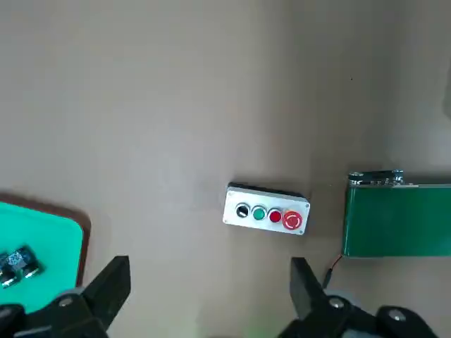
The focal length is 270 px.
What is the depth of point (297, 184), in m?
0.611
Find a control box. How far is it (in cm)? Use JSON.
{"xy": [251, 207], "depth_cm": 55.1}
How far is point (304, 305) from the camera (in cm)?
11.4
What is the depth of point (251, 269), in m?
0.656
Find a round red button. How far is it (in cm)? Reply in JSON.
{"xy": [292, 218], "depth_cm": 53.6}
